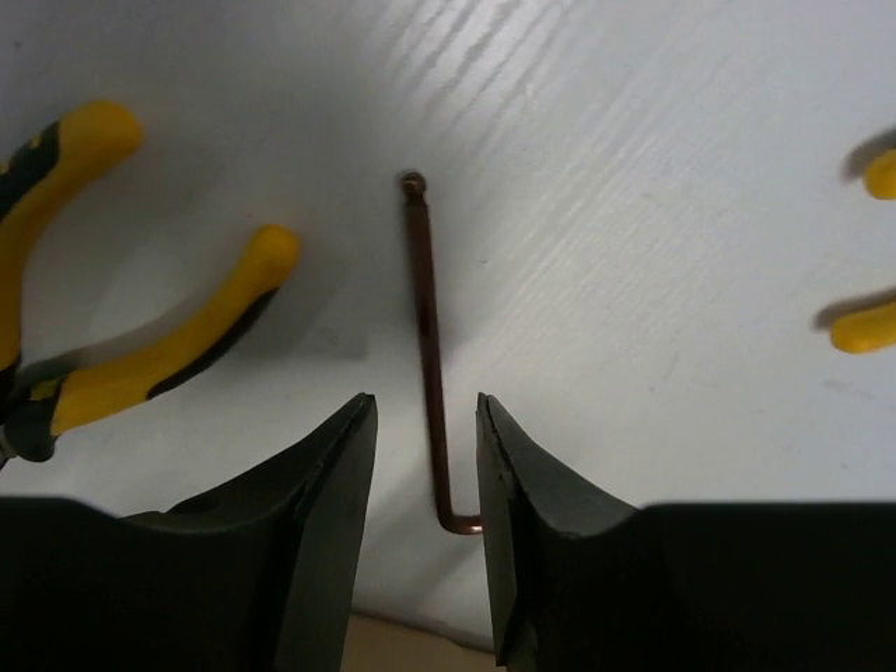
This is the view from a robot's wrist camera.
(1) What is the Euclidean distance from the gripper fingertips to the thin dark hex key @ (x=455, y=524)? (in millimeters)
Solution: 82 mm
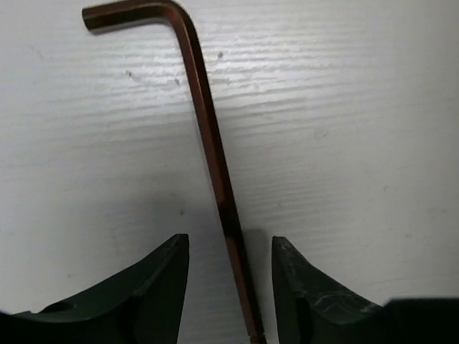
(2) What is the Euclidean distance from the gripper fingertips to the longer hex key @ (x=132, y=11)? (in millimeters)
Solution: 98 mm
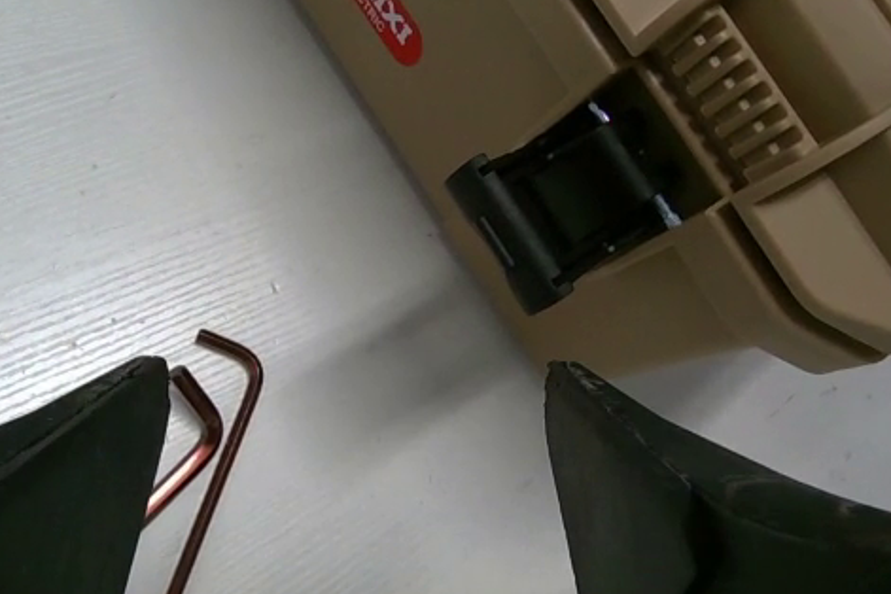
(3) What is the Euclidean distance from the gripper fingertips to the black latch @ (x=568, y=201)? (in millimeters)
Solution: 110 mm
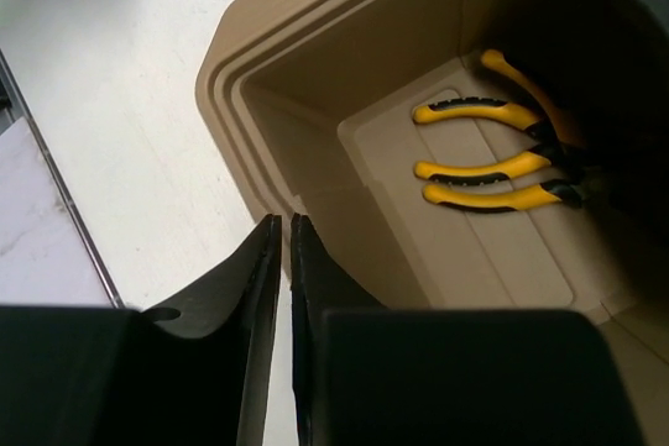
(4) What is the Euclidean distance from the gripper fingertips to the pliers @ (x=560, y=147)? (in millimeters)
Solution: 226 mm
